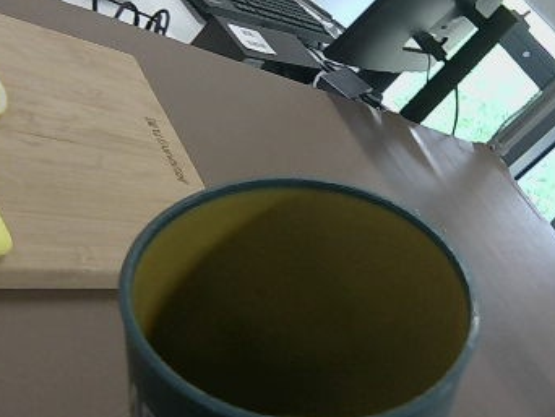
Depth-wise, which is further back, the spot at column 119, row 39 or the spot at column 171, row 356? The spot at column 119, row 39 is deeper.
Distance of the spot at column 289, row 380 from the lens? Close to 22.5 centimetres.
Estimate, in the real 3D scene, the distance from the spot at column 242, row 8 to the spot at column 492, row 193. Close to 52.3 centimetres.
